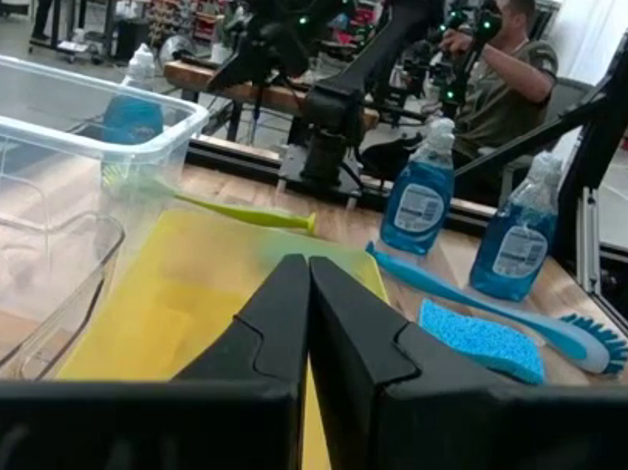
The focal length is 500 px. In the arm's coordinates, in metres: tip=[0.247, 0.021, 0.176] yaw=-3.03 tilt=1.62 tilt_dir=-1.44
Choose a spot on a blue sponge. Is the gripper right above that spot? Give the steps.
Blue sponge: at (483, 339)
Spot straight below the gripper: below the image
Error right in the image ≈ 0.218 m
Error up in the image ≈ 0.290 m
Image right, in the arm's axes = (cos(yaw), sin(yaw)) = (cos(-3.03), sin(-3.03)) = (-0.994, -0.111)
Image up, in the arm's axes = (-sin(yaw), cos(yaw)) = (0.111, -0.994)
Move = error right · image right + error up · image up = 0.218 · (-0.994, -0.111) + 0.290 · (0.111, -0.994) = (-0.185, -0.312) m
Target = tip + move = (0.247, 0.021) + (-0.185, -0.312) = (0.062, -0.291) m
Length of the move = √((-0.185)² + (-0.312)²) = 0.363 m
Lined up (within 0.02 m)? 0.363 ≥ 0.02, so no
